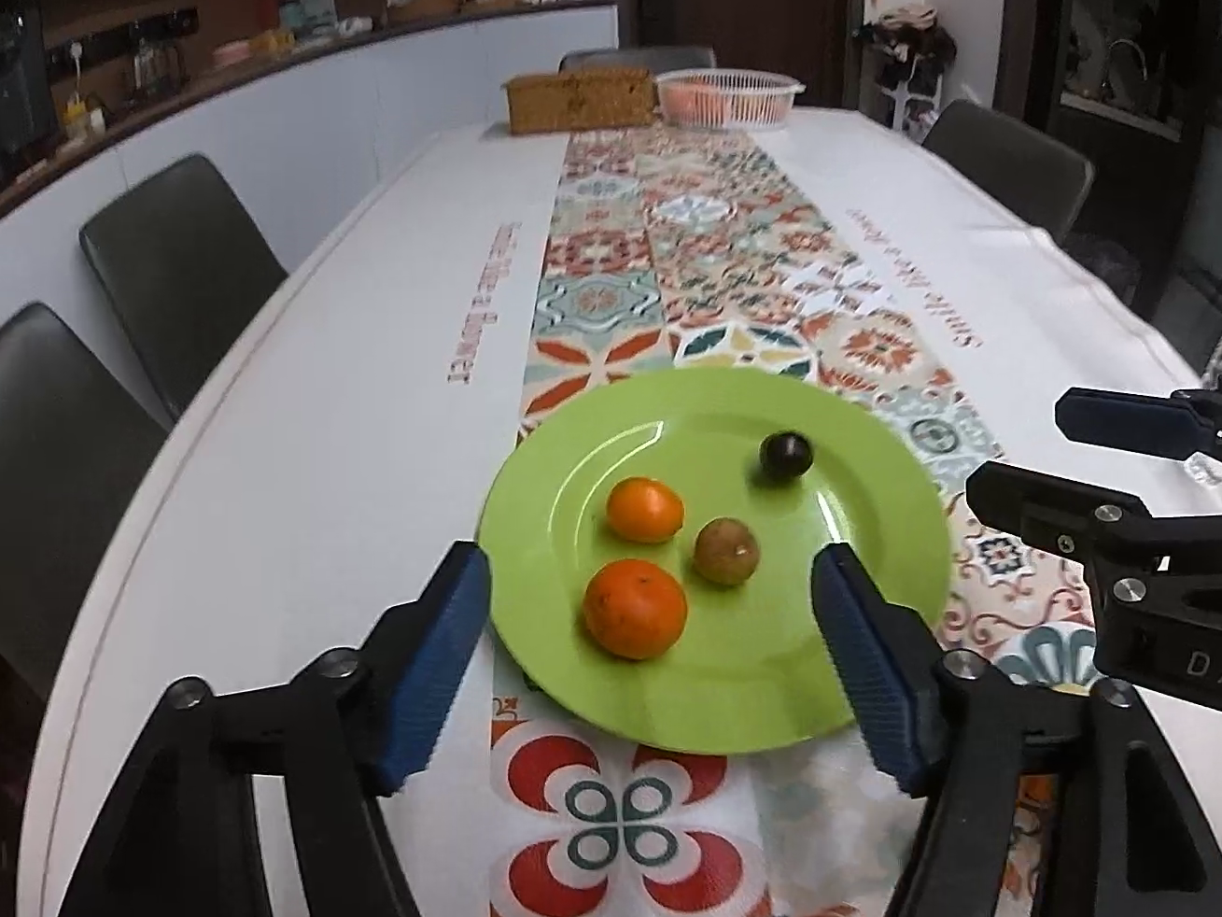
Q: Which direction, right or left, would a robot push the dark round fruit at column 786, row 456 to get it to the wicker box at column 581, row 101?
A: left
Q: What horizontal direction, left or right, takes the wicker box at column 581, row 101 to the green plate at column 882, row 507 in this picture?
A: right
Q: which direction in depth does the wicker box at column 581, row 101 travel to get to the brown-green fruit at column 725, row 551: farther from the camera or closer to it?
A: closer
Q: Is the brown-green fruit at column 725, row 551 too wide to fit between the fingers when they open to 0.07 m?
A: no
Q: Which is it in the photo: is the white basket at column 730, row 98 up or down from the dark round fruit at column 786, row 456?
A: up
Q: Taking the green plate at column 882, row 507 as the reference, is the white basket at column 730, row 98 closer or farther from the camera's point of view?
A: farther
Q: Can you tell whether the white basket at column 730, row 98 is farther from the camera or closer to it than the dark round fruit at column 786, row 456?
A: farther
